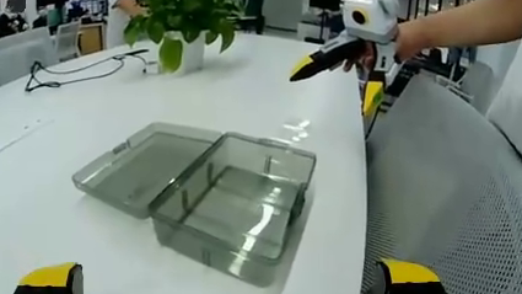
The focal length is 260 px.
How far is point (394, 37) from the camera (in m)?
0.301
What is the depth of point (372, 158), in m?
0.372
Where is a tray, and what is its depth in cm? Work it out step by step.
Position in the image: (230, 209)
Endpoints: (181, 176), (292, 223)
Span in pixels = √((292 - 181)² + (223 - 176)²) = 121 px
Physical span ≈ 12.5 cm
Distance = focal length × physical span / span in pixels = 260 × 12.5 / 121 = 26.9 cm
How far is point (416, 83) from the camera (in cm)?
33.9
